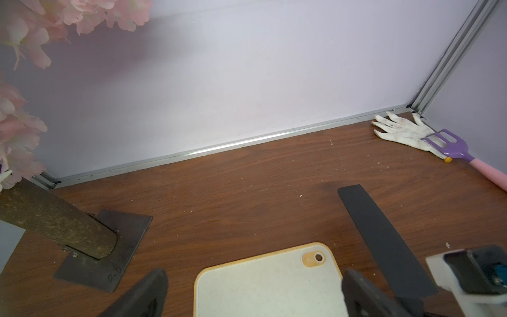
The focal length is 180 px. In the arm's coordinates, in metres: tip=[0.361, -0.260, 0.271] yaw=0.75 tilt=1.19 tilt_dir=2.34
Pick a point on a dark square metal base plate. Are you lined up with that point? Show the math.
Dark square metal base plate: at (128, 238)
Spot straight below the gripper: (264, 311)
Error right in the image ≈ -0.282 m
Error up in the image ≈ 0.118 m
Image right, in the arm's axes = (cos(yaw), sin(yaw)) = (cos(0.75), sin(0.75)) = (0.732, 0.682)
Image up, in the arm's axes = (-sin(yaw), cos(yaw)) = (-0.682, 0.732)
Move = error right × image right + error up × image up = -0.282 × (0.732, 0.682) + 0.118 × (-0.682, 0.732) = (-0.287, -0.106) m
Target = tip + move = (0.361, -0.260) + (-0.287, -0.106) = (0.074, -0.366) m
Distance to move = √((-0.287)² + (-0.106)²) = 0.306 m
Lined up (within 0.02 m)? 0.306 ≥ 0.02, so no
